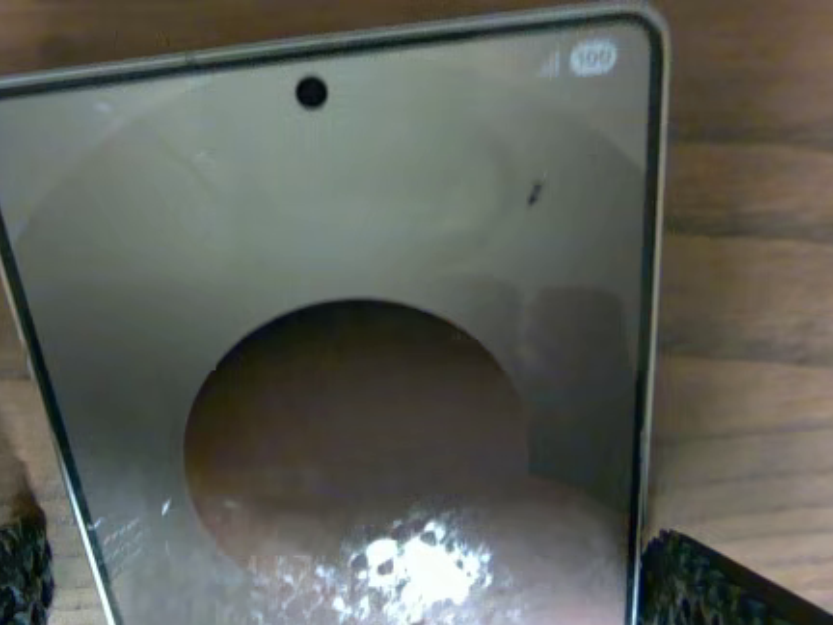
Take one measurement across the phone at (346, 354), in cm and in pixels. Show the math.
Actual span ≈ 8.1 cm
Endpoints: (29, 361), (651, 348)
Apparent span = √((651 − 29)² + (361 − 348)²) = 622 px
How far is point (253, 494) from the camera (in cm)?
8.6
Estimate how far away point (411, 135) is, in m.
0.071
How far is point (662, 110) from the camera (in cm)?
7.6
